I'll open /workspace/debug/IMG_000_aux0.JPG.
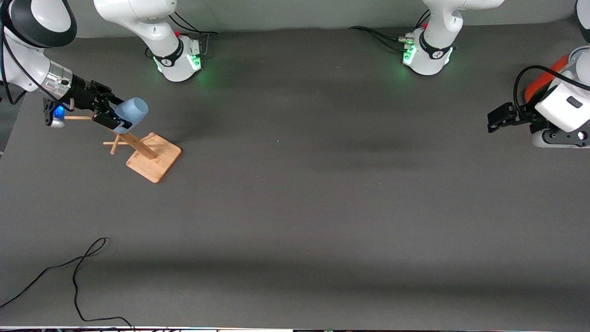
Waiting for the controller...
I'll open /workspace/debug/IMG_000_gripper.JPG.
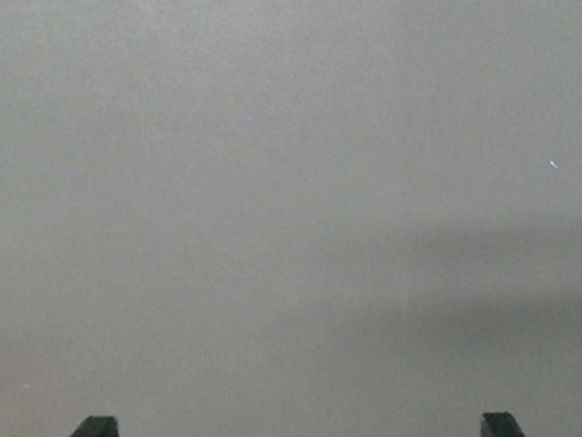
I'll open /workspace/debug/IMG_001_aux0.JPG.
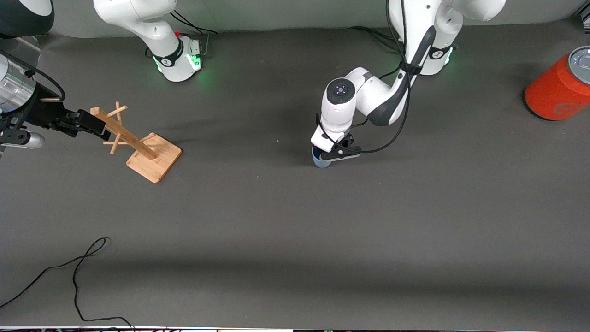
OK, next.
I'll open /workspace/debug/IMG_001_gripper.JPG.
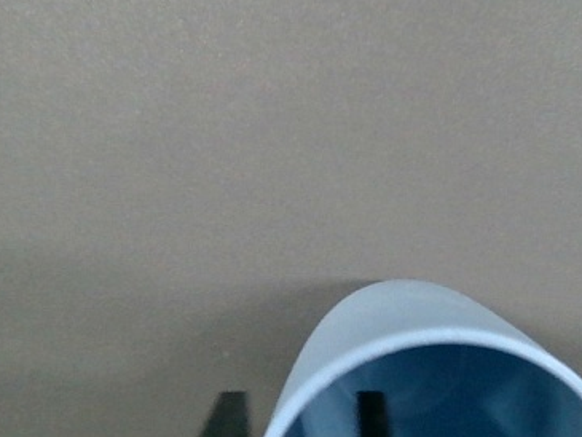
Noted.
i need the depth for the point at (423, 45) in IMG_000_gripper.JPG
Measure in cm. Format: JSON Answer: {"value_cm": 52.3}
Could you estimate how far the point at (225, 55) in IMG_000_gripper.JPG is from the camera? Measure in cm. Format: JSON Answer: {"value_cm": 53.8}
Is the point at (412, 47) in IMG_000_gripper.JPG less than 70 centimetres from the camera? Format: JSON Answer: {"value": true}
